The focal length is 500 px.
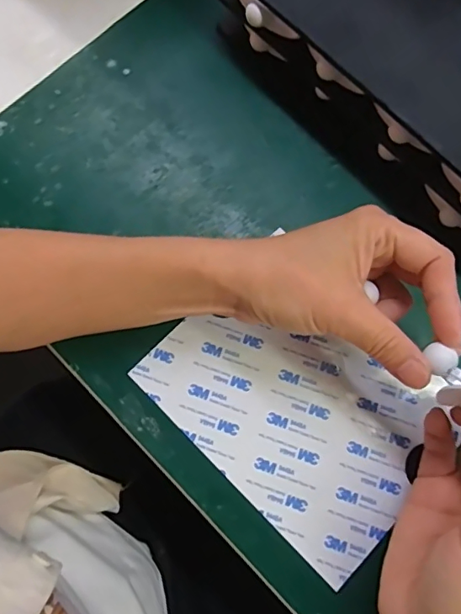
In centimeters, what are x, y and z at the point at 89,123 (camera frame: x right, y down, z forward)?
(-10.0, -13.1, 34.9)

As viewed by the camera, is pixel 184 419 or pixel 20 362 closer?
pixel 184 419

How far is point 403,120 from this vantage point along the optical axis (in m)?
0.29

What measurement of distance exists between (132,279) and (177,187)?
105mm

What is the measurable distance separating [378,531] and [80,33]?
15.49 inches

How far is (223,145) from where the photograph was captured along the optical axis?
0.35 metres

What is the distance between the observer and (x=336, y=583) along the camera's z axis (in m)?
0.29

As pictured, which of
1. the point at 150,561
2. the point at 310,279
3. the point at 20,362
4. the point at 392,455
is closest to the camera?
the point at 310,279

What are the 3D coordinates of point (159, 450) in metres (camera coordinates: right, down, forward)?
(-0.043, 0.086, 0.302)

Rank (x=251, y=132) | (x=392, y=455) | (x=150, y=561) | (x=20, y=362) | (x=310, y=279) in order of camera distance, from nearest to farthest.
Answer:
(x=310, y=279) < (x=392, y=455) < (x=251, y=132) < (x=150, y=561) < (x=20, y=362)

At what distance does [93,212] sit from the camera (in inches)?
13.29

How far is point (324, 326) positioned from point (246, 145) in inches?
6.57

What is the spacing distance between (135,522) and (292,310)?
0.33 meters

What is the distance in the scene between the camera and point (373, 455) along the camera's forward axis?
304mm

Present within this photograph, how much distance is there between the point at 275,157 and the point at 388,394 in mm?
178

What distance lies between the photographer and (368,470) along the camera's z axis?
0.989 feet

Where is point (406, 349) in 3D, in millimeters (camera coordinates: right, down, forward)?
(85, 20, 241)

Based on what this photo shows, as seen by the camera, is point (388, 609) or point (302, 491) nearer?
point (388, 609)

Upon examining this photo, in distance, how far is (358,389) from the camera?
312 millimetres

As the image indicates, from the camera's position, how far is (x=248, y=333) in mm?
318

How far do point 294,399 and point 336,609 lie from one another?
11.7cm

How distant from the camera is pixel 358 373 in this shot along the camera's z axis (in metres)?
0.31

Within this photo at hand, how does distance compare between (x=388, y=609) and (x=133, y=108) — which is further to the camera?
(x=133, y=108)
